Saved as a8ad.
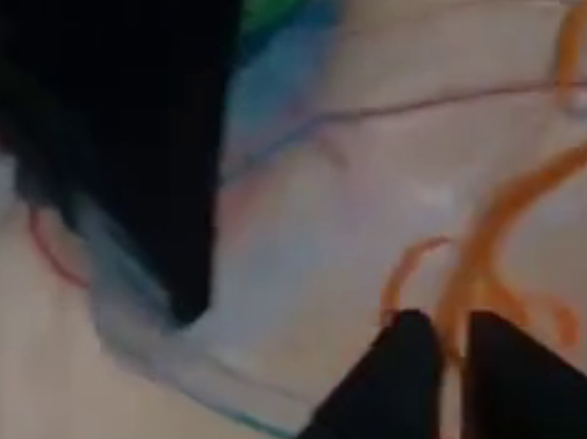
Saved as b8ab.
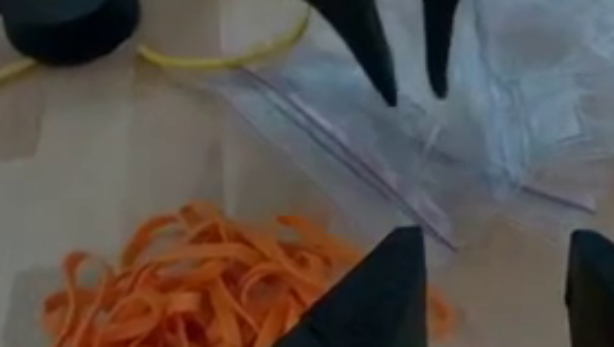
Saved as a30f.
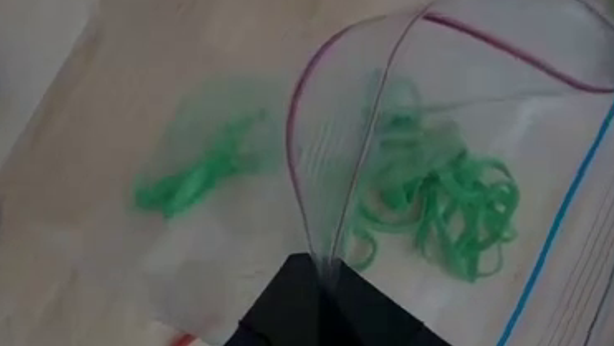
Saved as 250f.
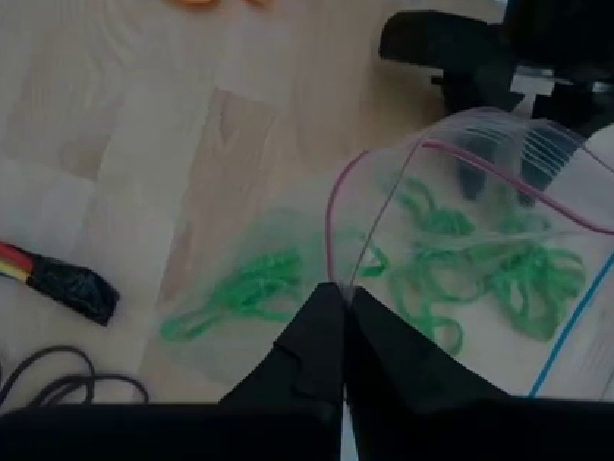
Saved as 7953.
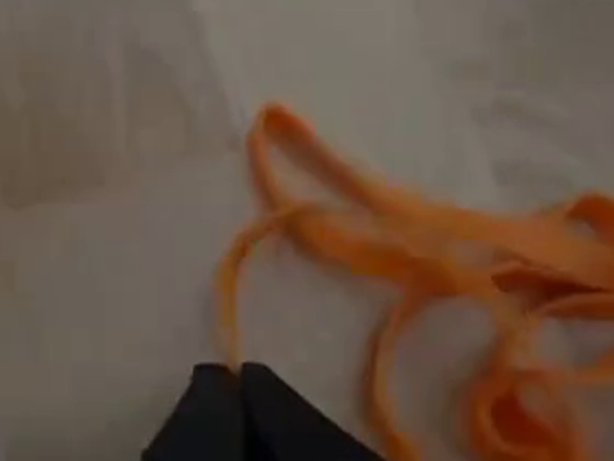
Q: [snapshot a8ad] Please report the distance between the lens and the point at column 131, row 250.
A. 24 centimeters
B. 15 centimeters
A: B
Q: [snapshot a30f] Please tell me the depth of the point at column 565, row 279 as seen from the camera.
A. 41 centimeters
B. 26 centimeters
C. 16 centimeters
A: A
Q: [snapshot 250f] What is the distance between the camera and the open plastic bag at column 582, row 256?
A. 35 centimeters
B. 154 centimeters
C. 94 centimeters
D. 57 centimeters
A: A
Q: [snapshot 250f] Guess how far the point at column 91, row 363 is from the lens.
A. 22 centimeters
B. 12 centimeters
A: A
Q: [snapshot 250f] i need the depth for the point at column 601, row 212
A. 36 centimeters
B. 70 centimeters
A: A
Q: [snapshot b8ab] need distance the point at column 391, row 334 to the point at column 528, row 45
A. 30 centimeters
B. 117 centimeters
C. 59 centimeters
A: A
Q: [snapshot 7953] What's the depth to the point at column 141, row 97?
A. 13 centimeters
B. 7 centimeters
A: A
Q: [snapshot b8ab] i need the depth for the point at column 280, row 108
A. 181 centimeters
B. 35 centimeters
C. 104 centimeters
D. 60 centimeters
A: B
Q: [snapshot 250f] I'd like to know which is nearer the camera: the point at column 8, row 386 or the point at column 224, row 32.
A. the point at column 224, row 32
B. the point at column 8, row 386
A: B
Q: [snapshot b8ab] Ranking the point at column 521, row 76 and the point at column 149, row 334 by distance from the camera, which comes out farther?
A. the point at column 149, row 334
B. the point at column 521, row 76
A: B
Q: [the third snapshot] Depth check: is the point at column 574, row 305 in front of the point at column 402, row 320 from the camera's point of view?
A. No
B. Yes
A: A
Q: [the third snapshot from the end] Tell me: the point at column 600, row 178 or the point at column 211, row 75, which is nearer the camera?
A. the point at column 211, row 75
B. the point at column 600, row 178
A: A
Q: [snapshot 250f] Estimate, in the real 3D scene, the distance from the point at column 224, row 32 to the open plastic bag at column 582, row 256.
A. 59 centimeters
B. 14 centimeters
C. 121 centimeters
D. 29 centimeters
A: D
